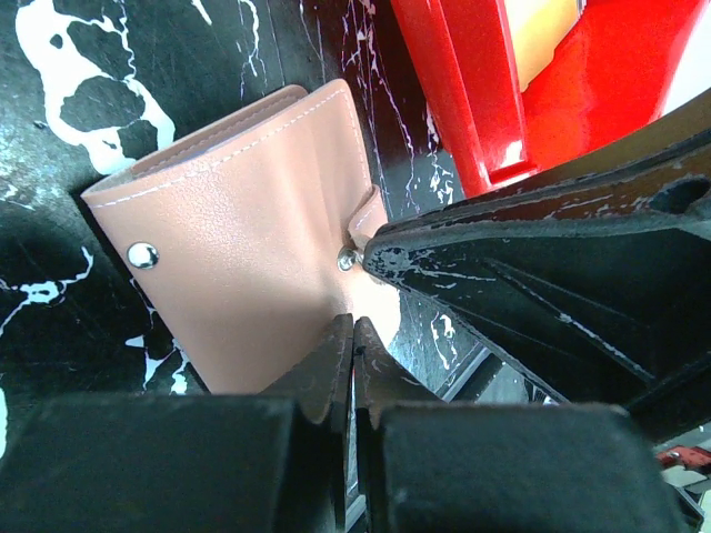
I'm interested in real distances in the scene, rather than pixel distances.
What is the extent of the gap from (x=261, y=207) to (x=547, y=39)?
0.17m

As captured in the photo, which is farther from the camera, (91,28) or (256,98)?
(256,98)

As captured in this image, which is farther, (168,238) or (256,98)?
(256,98)

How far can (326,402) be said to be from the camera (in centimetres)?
7.6

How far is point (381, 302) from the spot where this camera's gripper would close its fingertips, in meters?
0.02

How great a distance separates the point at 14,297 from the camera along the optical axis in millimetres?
91

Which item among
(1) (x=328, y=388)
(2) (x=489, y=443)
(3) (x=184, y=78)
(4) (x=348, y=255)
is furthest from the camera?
(4) (x=348, y=255)

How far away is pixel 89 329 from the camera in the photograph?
0.10m

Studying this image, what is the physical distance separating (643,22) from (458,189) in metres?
0.11

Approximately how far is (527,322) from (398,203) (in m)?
0.08

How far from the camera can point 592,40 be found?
0.20 metres

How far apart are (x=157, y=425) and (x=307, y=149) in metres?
0.10

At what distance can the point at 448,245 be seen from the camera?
0.11 meters

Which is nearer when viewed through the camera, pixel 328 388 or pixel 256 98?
pixel 328 388

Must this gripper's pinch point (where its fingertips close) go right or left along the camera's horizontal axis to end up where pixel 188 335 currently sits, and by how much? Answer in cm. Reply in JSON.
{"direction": "left", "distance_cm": 4.3}

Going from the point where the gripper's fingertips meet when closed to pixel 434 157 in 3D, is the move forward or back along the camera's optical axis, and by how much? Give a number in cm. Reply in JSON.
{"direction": "forward", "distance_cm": 4.9}

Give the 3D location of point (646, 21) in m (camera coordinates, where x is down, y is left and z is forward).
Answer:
(-0.114, -0.132, 0.196)

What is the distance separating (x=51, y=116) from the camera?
89 mm

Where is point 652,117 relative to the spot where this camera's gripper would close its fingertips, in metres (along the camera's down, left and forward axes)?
(-0.078, -0.115, 0.014)

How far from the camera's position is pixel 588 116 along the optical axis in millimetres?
177

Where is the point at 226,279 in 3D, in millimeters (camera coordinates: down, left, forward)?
(2, 34, 111)

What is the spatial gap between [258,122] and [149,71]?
28 mm

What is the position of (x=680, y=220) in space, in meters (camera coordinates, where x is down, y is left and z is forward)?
(-0.009, -0.057, 0.076)

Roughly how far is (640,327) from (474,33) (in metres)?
0.10

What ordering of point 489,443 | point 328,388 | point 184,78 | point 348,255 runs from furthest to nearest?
point 348,255, point 184,78, point 328,388, point 489,443

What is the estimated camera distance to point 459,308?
4.99 inches

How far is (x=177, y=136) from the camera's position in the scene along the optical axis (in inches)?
4.29
